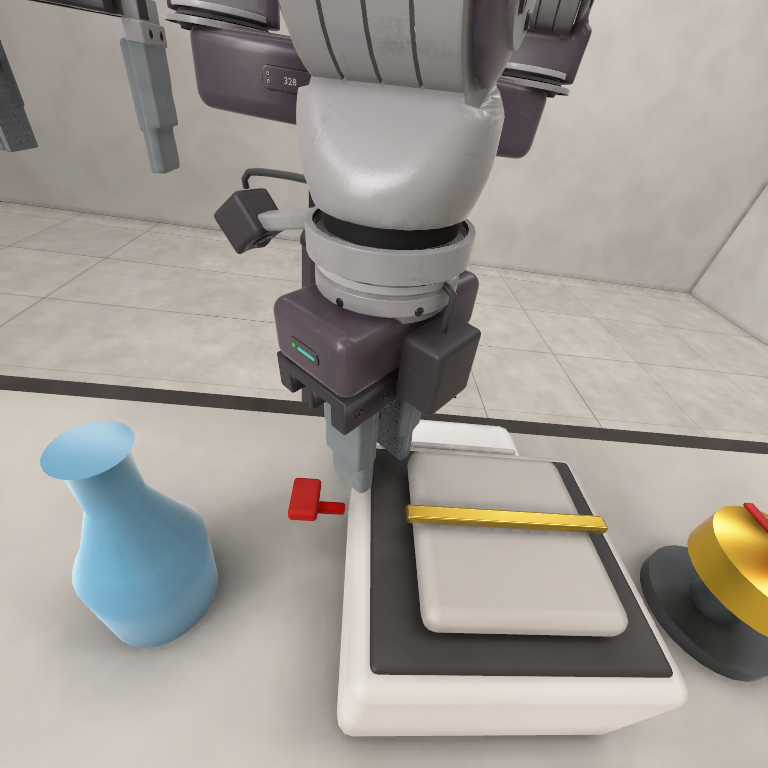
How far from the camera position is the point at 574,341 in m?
2.542

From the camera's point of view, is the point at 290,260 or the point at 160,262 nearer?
the point at 160,262

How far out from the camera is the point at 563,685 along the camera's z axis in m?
0.183

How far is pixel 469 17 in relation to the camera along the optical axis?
0.294 feet

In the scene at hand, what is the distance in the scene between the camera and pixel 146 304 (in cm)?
214.4

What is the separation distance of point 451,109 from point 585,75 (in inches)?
139.71

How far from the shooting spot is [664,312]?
320.0cm

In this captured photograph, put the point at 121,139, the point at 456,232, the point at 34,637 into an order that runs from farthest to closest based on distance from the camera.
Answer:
1. the point at 121,139
2. the point at 34,637
3. the point at 456,232

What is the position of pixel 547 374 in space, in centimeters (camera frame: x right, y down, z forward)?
(96.0, -5.6, 216.9)

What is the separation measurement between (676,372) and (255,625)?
2.939 m

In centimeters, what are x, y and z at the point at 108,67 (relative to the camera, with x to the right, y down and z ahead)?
(-187.9, -215.8, 251.9)

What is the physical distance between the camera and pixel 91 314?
6.536 ft

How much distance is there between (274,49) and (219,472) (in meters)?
0.453

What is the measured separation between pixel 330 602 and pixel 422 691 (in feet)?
0.413

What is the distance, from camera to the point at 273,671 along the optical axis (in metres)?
0.246

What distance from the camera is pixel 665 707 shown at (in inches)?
7.43

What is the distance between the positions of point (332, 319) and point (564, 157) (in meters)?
3.591

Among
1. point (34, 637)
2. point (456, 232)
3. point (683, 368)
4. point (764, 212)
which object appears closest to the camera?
point (456, 232)

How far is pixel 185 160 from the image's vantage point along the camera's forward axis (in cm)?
287.1

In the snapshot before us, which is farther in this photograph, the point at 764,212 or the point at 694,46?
the point at 764,212

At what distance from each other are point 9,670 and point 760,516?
52.6 cm

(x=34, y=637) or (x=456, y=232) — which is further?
(x=34, y=637)

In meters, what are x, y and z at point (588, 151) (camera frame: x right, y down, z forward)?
(1.603, -1.823, 2.896)
